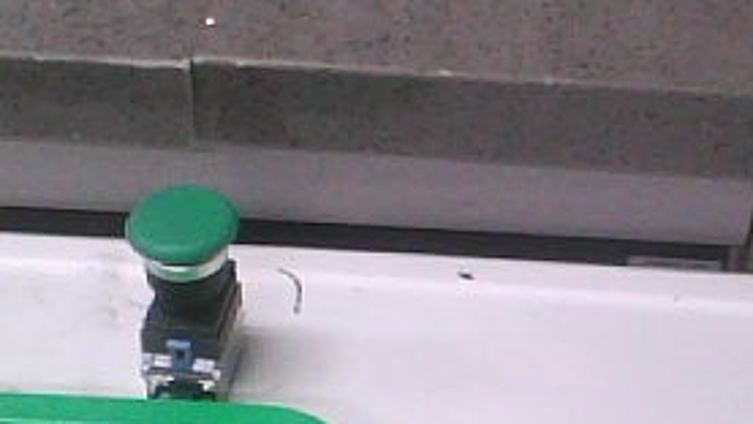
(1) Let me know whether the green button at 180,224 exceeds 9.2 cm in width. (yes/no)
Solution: No.
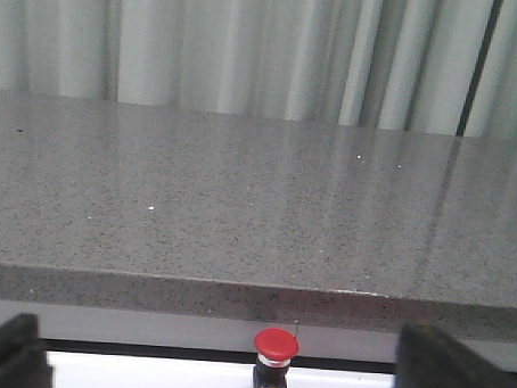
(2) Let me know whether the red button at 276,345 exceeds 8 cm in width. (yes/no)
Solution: No.
